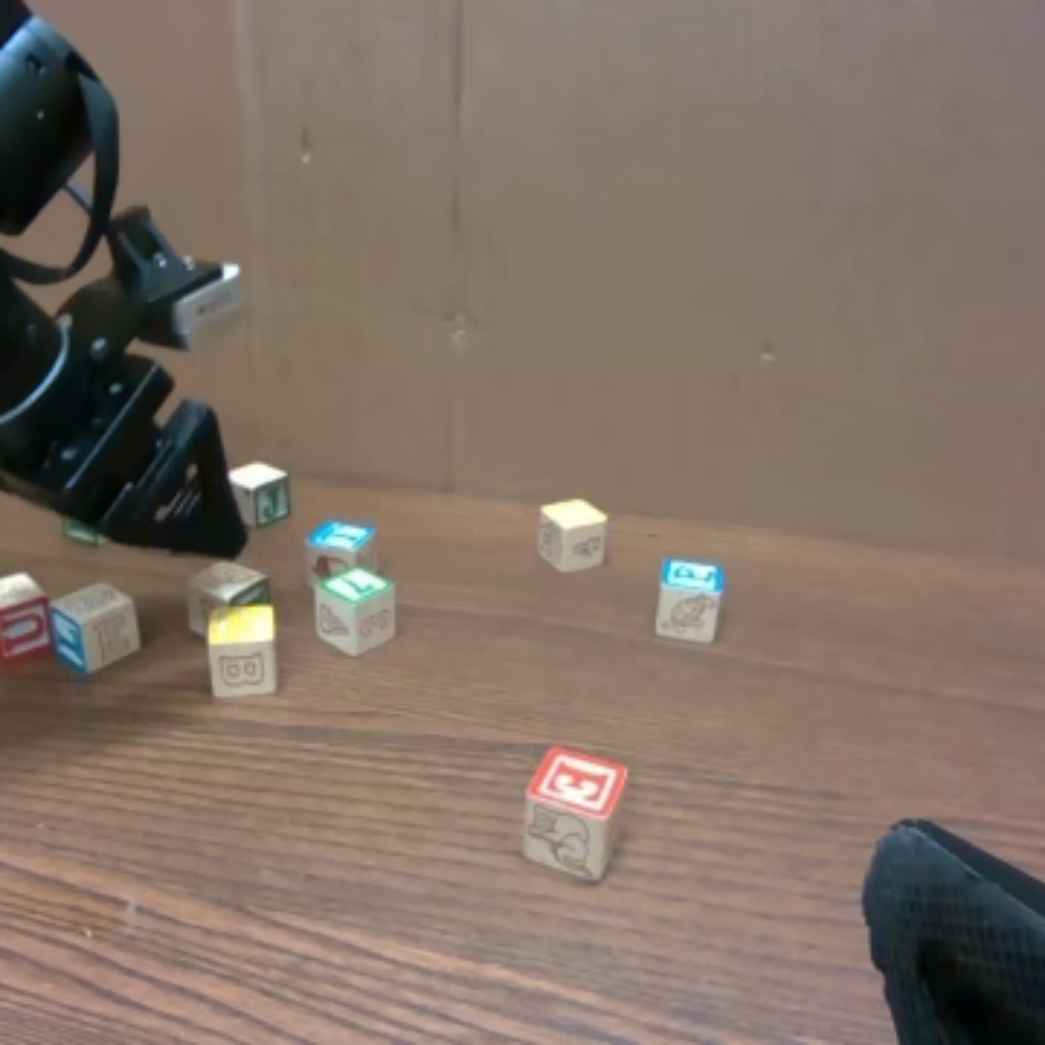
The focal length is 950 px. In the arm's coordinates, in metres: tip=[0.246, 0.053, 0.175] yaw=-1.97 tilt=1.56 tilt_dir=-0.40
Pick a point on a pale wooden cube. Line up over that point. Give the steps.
Pale wooden cube: pixel (579, 785)
Going straight down, the gripper lands: below the image
Error right in the image ≈ 0.057 m
Error up in the image ≈ 0.192 m
Image right, in the arm's axes = (cos(yaw), sin(yaw)) = (cos(-1.97), sin(-1.97)) = (-0.389, -0.921)
Image up, in the arm's axes = (-sin(yaw), cos(yaw)) = (0.921, -0.389)
Move = error right * image right + error up * image up = 0.057 * (-0.389, -0.921) + 0.192 * (0.921, -0.389) = (0.155, -0.127) m
Goal = tip + move = (0.246, 0.053) + (0.155, -0.127) = (0.401, -0.074) m
Distance to move = sqrt(0.155^2 + (-0.127)^2) = 0.200 m
Already lined up (within 0.02 m)? 0.200 >= 0.02, so no
